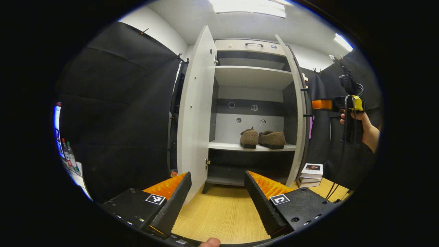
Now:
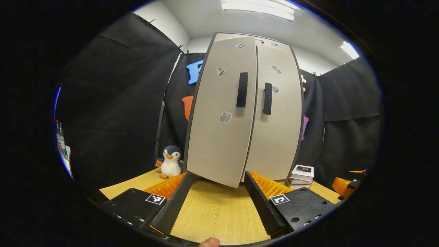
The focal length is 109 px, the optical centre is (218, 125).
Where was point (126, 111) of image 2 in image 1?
[135, 125]
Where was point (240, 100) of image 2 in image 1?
moved
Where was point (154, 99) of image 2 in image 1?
[161, 110]
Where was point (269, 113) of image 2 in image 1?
moved
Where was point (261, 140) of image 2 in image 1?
moved
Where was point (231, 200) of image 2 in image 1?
[245, 203]
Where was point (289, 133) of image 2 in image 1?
moved
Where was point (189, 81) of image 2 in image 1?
hidden
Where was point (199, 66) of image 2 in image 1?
hidden
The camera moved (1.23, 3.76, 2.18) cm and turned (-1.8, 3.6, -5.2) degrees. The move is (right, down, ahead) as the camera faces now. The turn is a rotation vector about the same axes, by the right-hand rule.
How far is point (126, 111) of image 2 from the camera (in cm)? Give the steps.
Match in image 1: (135, 125)
Lens distortion: too large to triangulate
Depth ≈ 63.0 cm
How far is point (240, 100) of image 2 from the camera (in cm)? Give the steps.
Match in image 1: it moved, so can't triangulate
Depth ≈ 32.4 cm
